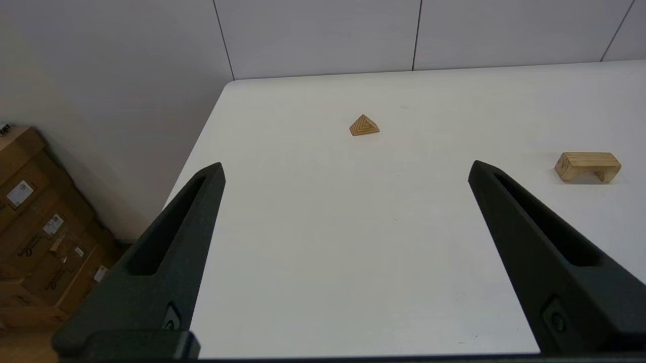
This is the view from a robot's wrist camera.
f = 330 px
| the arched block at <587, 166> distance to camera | 42.1 cm |
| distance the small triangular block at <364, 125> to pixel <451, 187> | 18.3 cm |
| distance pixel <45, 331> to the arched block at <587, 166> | 154.7 cm |
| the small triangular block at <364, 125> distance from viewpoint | 55.2 cm |
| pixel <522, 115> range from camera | 56.9 cm |
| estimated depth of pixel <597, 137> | 51.2 cm |
